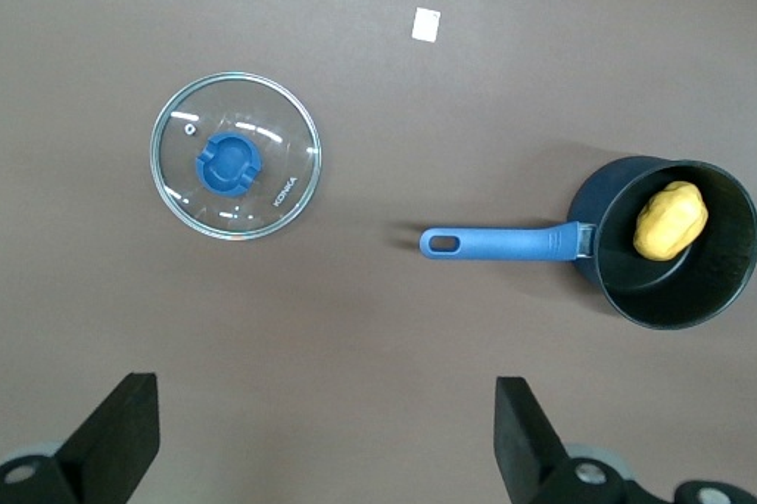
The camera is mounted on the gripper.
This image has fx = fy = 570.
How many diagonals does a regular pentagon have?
A regular pentagon has five diagonals.
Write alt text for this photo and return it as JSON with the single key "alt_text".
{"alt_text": "Overhead view of a blue-handled saucepan holding a yellow lump, with a clear lid and a small white square on a plain surface."}
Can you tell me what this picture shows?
It shows a plain grey-brown surface seen from above, with a dark blue saucepan that has a yellow potato-like item inside, a separate clear lid, a small white square, and two dark gripper fingers at the bottom edge.
Depth reading at the potato located at (669, 221), in inches? A rough figure will do.
23
Along whichever side is longest, how long is the potato located at (669, 221), in inches? A rough figure will do.
3
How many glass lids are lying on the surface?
There is one glass lid.
Would a 3 inches slot accommodate the potato located at (669, 221) widthwise? Write 1 for yes and 0 for no.
1
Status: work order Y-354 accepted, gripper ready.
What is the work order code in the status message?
The work order code is Y-354.
